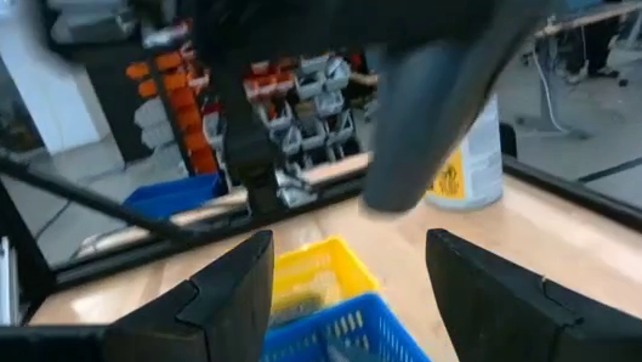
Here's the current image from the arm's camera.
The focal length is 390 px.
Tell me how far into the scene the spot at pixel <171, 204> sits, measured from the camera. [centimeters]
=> Roughly 220.5 cm from the viewpoint.
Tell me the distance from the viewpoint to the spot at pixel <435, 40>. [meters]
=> Maybe 0.090 m.
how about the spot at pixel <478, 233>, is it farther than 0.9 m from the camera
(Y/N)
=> N
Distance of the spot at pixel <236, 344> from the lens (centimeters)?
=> I'd say 7.1 cm.
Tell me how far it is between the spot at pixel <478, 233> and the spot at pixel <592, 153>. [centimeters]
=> I'd say 242.7 cm.
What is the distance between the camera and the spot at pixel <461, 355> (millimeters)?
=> Roughly 88 mm from the viewpoint.
